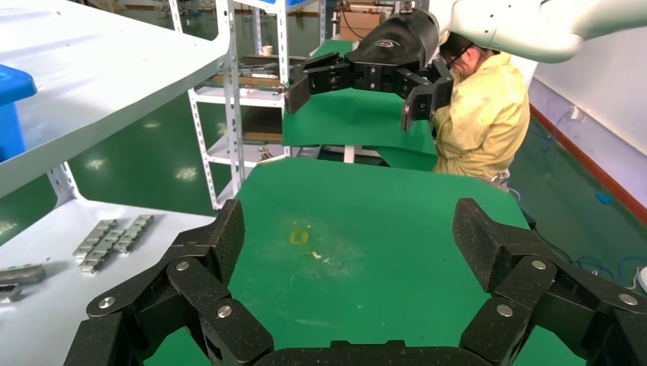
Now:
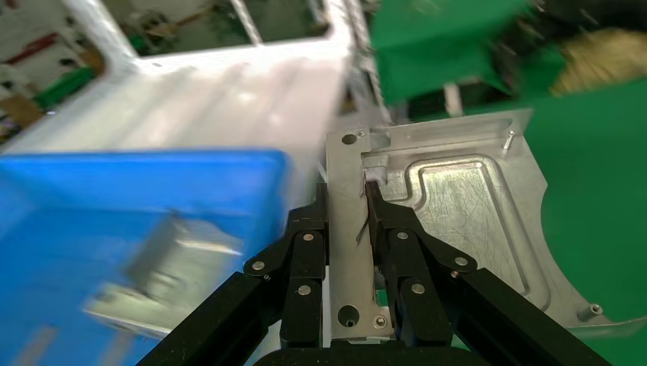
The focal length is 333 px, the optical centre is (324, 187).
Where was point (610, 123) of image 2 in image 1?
[408, 196]
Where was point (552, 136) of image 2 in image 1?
[364, 195]
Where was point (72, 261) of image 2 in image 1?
out of view
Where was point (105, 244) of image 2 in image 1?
out of view
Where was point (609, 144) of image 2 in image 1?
[401, 211]
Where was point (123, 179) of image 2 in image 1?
out of view
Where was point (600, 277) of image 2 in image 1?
[347, 317]
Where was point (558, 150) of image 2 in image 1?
[364, 207]
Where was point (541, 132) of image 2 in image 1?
[358, 190]
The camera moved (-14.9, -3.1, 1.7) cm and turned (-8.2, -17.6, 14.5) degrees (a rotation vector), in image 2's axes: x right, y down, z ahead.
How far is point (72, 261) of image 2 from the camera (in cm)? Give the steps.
In image 1: out of view, so can't triangulate
Estimated depth ≈ 37.0 cm
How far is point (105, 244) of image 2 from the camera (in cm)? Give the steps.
In image 1: out of view, so can't triangulate
Estimated depth ≈ 37.8 cm
